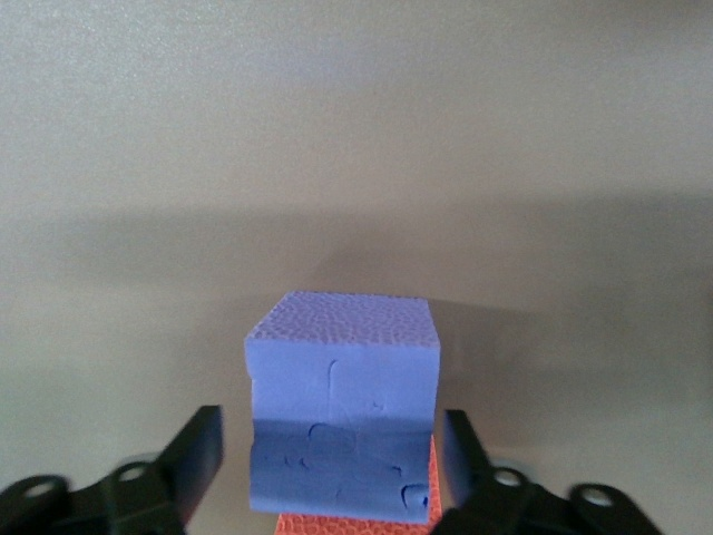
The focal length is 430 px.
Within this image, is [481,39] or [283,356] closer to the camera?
[283,356]

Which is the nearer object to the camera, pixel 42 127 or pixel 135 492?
pixel 135 492

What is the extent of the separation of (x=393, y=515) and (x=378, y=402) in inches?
1.26

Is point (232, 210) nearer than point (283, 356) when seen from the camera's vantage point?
No

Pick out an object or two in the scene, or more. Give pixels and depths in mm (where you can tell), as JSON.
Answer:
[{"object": "orange block", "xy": [351, 524]}, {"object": "purple block", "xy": [340, 422], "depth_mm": 122}]

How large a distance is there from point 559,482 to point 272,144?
0.662 ft

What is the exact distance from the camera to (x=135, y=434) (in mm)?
216

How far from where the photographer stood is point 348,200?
16.6 cm

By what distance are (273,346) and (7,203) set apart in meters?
0.15

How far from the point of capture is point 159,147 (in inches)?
6.55

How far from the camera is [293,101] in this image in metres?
0.16

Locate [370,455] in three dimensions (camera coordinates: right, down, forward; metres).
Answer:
(0.003, 0.052, 0.122)

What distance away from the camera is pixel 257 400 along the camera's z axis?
123 millimetres

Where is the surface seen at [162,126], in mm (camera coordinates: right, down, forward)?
(-75, -56, 163)

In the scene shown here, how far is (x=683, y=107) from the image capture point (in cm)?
14.8

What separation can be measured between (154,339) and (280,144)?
0.352ft

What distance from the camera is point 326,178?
0.16m

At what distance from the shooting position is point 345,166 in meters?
0.16
